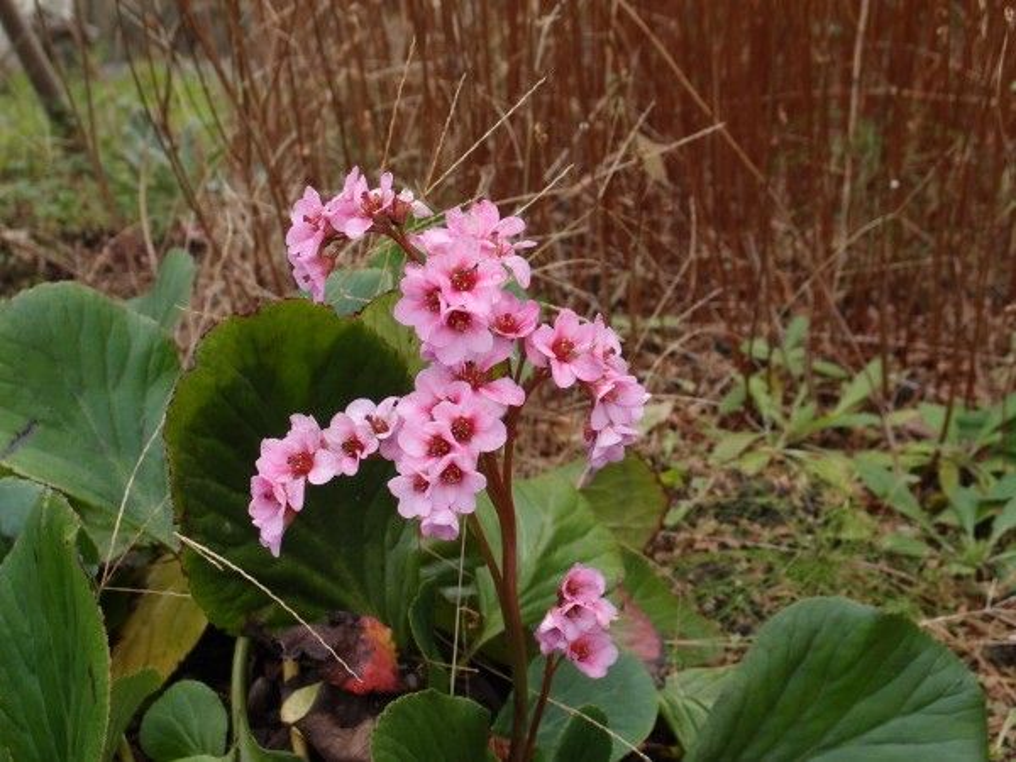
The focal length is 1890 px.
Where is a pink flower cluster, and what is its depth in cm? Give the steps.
Pixel: (456, 356)
Edges: (266, 546), (534, 244)
Size in pixels = √((534 − 266)² + (546 − 244)²) = 404 px
Real size ≈ 18.2 cm
Distance = focal length × real size / size in pixels = 1890 × 18.2 / 404 = 85.1 cm
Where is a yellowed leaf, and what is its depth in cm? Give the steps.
Pixel: (160, 625)
Edges: (138, 671), (182, 569)
Size in pixels = √((182 − 138)² + (671 − 569)²) = 111 px
Real size ≈ 6.6 cm
Distance = focal length × real size / size in pixels = 1890 × 6.6 / 111 = 112.4 cm
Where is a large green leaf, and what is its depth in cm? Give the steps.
Pixel: (332, 513)
Edges: (258, 314), (315, 618)
Size in pixels = √((315 − 258)² + (618 − 314)²) = 309 px
Real size ≈ 16.6 cm
Distance = focal length × real size / size in pixels = 1890 × 16.6 / 309 = 101.5 cm
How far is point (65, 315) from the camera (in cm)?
113.7
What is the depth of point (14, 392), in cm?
112.4
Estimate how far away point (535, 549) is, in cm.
109.0
